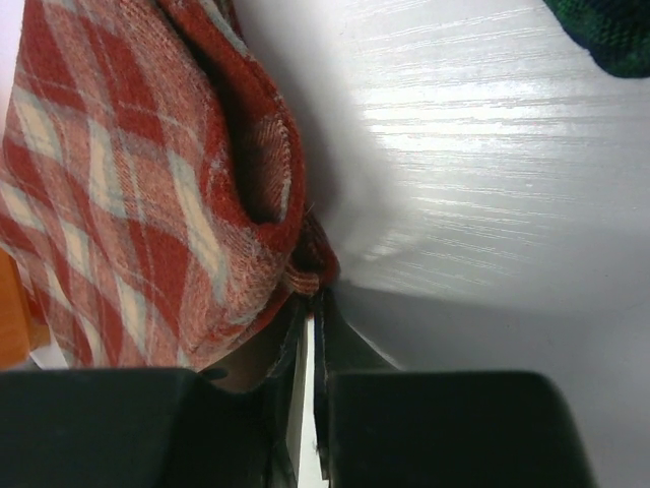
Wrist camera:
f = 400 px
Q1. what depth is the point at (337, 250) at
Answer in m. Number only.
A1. 0.136

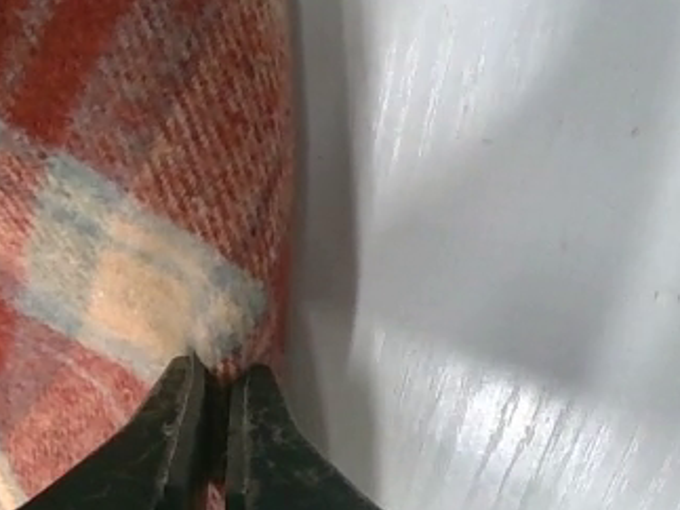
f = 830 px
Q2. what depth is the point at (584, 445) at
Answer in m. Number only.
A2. 0.148

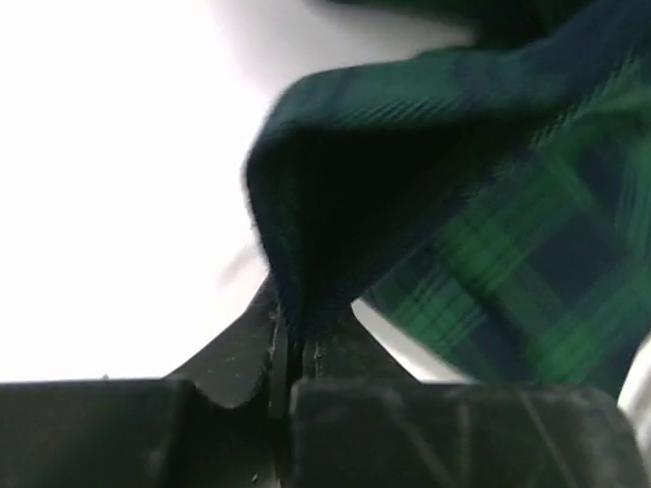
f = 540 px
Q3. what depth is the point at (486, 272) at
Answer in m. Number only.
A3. 0.265

